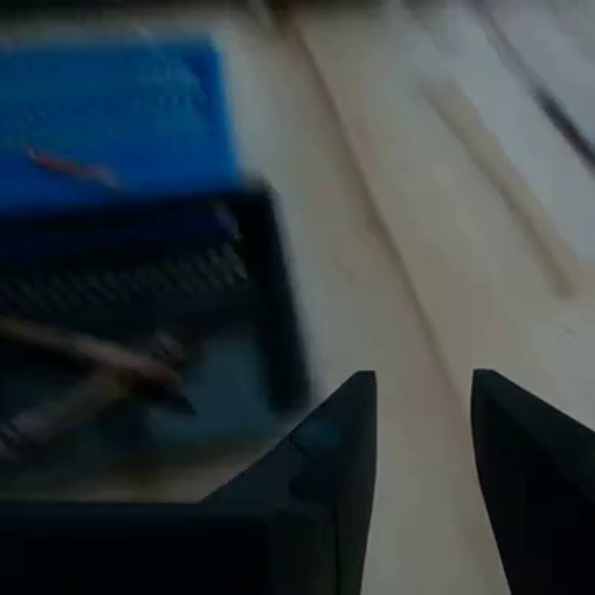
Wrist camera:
Tell me the along-axis distance from the gripper's tips to the black basket at [138, 266].
A. 3.3 cm
B. 6.7 cm
C. 13.4 cm
Answer:
C. 13.4 cm
For alignment with the black basket at [138, 266], is a rightward move of the end effector required?
A. No
B. Yes
Answer:
A. No
